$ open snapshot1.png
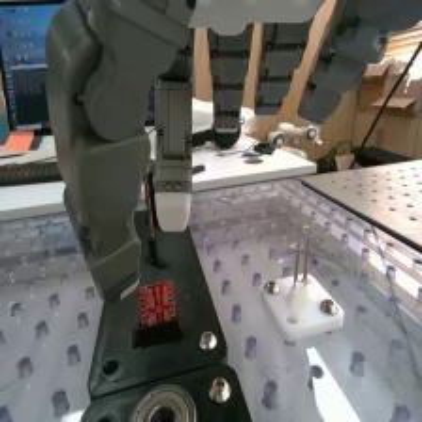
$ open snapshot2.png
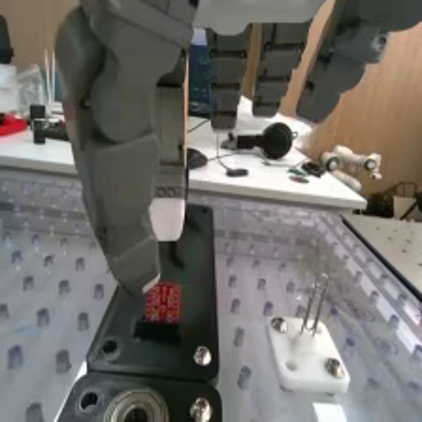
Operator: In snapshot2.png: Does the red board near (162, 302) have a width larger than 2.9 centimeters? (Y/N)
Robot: N
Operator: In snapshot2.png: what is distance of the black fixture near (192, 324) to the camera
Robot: By my estimate, the black fixture near (192, 324) is 15.3 centimeters from the camera.
